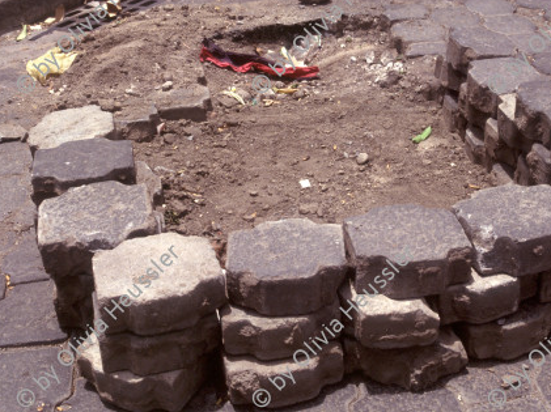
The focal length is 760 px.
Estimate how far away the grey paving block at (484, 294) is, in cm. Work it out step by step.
Opposite edges: (438, 298), (520, 296)
True span ≈ 35.4 cm
Span in pixels = √((520 - 438)² + (298 - 296)²) = 82 px
Distance from the camera = focal length × true span / span in pixels = 760 × 35.4 / 82 = 328.1 cm
